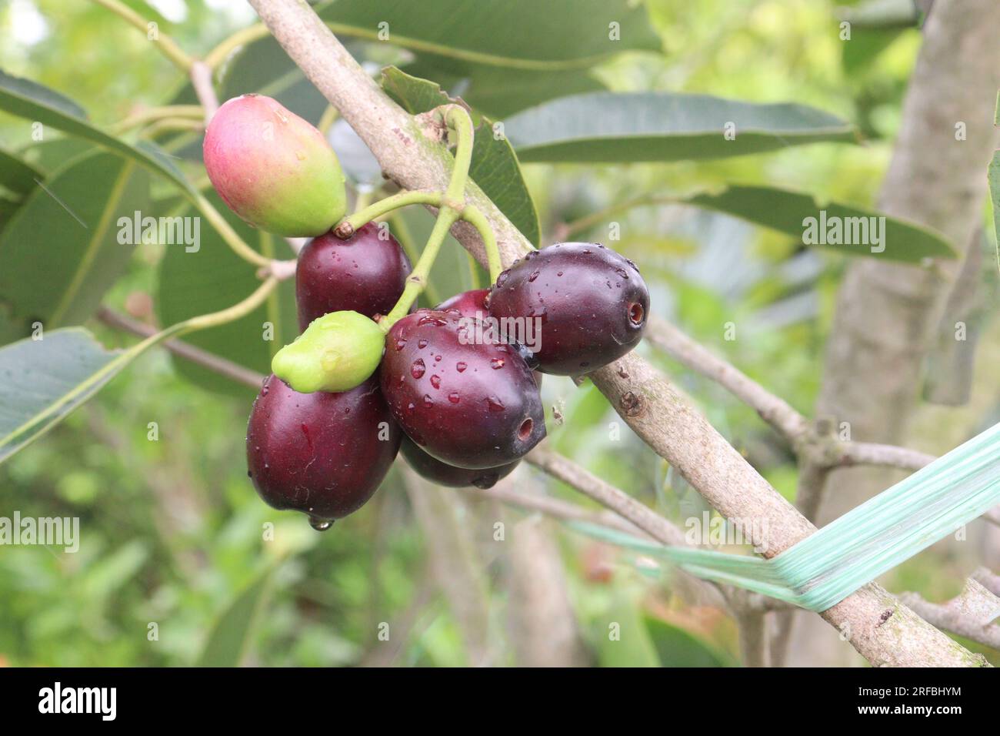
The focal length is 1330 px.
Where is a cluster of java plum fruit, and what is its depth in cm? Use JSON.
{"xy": [411, 353], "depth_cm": 19.6}
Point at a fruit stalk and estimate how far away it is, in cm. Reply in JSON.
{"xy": [445, 213], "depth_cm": 19.7}
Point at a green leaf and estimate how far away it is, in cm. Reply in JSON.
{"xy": [663, 128], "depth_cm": 31.9}
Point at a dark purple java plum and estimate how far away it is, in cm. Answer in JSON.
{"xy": [459, 389], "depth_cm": 19.5}
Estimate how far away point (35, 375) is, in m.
0.261
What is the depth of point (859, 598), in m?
0.185
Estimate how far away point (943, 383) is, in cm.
37.6
